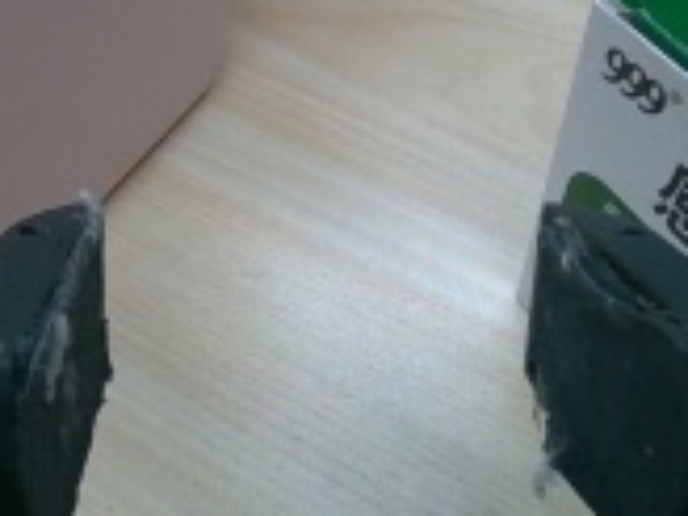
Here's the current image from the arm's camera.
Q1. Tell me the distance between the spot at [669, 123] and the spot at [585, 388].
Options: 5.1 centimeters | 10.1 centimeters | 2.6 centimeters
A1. 5.1 centimeters

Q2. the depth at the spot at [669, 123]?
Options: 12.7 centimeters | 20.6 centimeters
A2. 12.7 centimeters

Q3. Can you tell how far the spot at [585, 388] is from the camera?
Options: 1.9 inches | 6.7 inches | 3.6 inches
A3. 3.6 inches

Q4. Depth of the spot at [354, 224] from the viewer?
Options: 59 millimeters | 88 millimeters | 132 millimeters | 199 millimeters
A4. 199 millimeters

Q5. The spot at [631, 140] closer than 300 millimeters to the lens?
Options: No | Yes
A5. Yes

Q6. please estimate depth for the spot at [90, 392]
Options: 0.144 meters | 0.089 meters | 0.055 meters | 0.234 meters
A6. 0.089 meters

